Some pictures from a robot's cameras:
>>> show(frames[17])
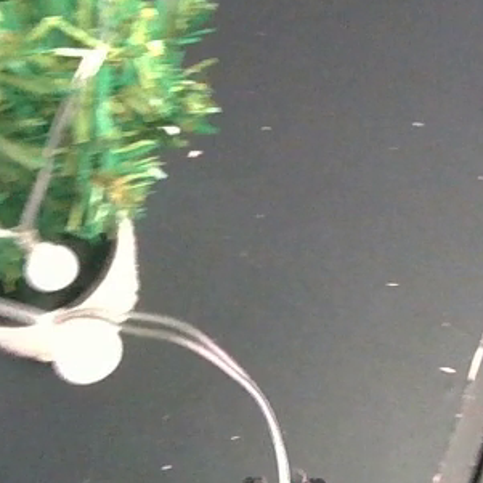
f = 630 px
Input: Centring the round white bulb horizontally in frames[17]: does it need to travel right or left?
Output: Right
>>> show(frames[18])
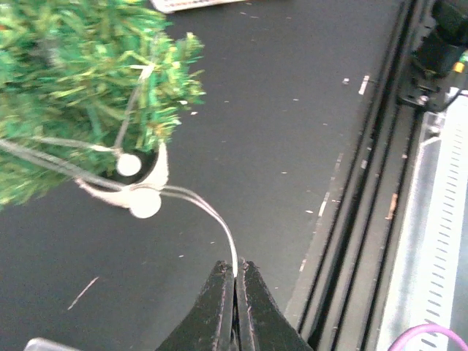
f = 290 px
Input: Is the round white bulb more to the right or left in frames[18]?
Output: Left
